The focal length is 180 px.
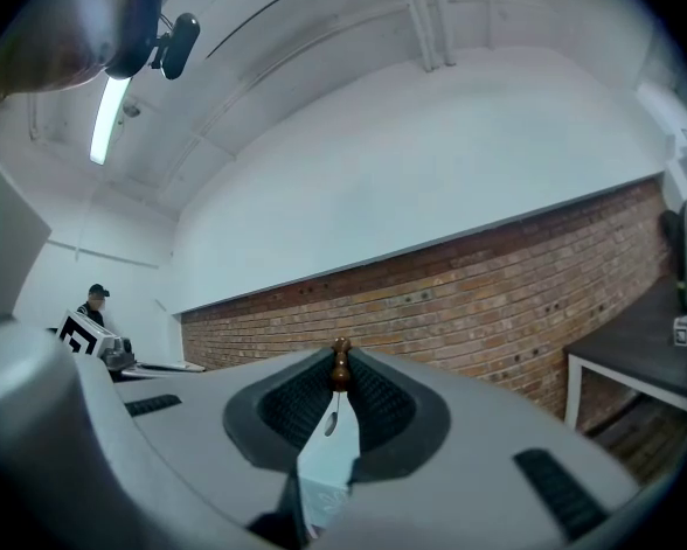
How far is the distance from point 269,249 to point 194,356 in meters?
1.95

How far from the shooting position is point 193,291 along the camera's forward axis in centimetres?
157.3

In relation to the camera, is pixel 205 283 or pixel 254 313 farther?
pixel 205 283

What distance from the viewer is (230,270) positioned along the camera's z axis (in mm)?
1273

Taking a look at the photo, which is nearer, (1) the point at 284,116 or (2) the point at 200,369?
(1) the point at 284,116

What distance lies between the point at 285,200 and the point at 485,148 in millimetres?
1218

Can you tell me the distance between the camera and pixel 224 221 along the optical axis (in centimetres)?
143.3

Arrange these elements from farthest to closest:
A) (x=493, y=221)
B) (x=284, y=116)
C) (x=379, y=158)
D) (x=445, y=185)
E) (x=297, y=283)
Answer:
(x=284, y=116) → (x=297, y=283) → (x=379, y=158) → (x=445, y=185) → (x=493, y=221)

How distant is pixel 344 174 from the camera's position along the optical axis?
36.70 inches

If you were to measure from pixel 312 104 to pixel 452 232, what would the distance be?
1641mm

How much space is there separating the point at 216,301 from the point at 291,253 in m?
0.93

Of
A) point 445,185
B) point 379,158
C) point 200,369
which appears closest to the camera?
point 445,185

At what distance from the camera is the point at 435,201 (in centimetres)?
71.1

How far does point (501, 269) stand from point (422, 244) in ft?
1.36

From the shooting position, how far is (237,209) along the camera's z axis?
1.36 meters

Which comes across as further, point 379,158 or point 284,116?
point 284,116

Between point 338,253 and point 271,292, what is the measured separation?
658 millimetres

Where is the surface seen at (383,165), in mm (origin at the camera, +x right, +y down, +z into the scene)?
(220, -588, 835)

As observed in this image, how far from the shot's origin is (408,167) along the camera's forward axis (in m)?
0.78

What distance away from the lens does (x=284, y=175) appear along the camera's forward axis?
3.783 ft

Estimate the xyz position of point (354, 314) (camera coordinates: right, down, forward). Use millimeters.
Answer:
(61, 218, 955)

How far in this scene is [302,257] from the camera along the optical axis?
97.9cm

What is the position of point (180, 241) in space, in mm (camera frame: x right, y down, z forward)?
(-2414, -466, 2012)
